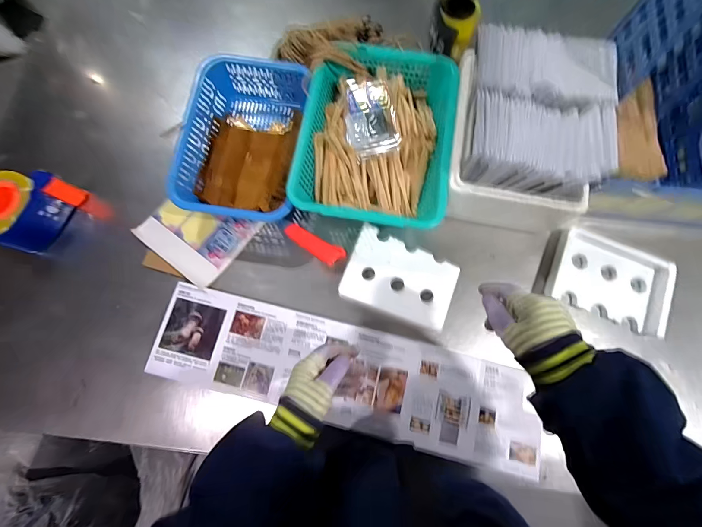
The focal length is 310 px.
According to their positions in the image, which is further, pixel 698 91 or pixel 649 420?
pixel 698 91

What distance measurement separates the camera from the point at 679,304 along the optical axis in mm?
559

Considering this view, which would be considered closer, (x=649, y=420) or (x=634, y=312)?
(x=649, y=420)

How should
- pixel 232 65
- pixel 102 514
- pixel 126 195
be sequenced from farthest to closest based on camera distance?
pixel 102 514, pixel 126 195, pixel 232 65

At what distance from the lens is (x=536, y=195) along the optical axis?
50.4 cm

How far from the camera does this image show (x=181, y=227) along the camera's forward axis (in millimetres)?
628

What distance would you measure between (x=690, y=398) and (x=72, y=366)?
1185mm

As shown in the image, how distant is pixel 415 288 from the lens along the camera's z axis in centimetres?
56.4

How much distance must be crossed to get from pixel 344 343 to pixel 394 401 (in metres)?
0.128

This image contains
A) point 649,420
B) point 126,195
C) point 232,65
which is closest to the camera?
point 649,420

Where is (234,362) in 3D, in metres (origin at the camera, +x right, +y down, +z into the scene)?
(-0.205, 0.174, 0.550)

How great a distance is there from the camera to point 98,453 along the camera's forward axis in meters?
0.825

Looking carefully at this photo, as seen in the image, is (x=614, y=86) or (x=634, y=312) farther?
(x=634, y=312)

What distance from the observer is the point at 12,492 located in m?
0.704

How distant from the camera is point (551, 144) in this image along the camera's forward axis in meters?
0.471

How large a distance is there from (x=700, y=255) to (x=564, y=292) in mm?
262

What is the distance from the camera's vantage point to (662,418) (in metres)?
0.274

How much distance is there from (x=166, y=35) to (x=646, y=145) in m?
1.028

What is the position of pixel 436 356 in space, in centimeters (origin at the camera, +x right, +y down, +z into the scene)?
(15.0, 16.3, 54.7)

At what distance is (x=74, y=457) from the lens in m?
0.780

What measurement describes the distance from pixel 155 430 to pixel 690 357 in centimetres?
96.2

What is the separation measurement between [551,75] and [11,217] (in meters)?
1.006

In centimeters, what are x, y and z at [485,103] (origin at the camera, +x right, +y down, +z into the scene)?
(21.0, -24.8, 48.7)
